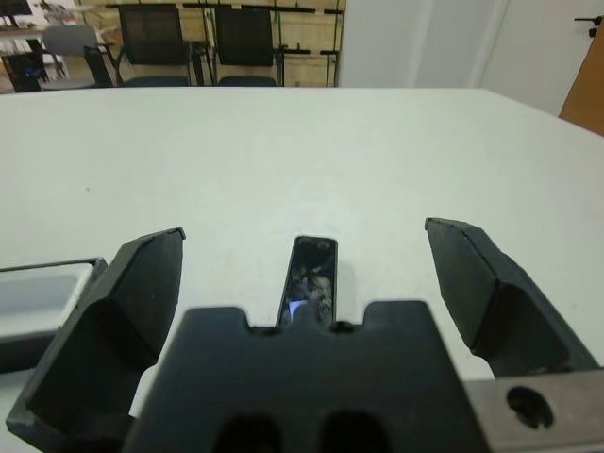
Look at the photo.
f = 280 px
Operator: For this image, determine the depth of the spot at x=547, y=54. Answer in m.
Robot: 1.76 meters
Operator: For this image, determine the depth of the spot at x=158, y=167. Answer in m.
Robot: 0.28 meters
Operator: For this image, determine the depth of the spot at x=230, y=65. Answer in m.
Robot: 2.24 meters
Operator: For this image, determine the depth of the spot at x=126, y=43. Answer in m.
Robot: 2.05 meters
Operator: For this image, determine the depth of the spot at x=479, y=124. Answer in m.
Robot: 0.44 meters
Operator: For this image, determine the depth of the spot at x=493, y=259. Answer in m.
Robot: 0.08 meters
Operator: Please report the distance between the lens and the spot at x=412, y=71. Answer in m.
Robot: 2.36 meters
